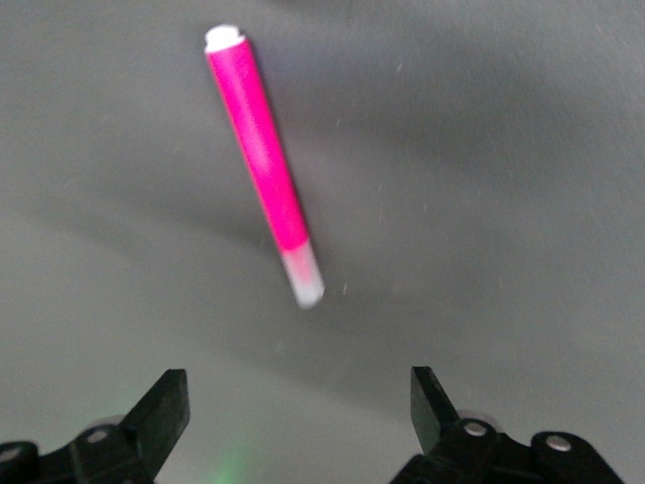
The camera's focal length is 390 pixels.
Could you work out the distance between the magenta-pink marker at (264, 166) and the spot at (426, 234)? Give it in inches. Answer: Looks like 3.2 inches.
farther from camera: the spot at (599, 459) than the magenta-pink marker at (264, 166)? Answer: Nope.
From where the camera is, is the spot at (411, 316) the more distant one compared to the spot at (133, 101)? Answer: Yep.
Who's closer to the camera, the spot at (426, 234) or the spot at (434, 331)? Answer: Going with the spot at (426, 234).
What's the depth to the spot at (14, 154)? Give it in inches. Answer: Close to 7.6 inches.
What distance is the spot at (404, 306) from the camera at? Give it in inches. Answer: Its depth is about 8.3 inches.
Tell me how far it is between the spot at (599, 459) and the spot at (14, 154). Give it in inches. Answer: Close to 10.2 inches.
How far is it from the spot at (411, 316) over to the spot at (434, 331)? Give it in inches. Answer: Roughly 0.7 inches.
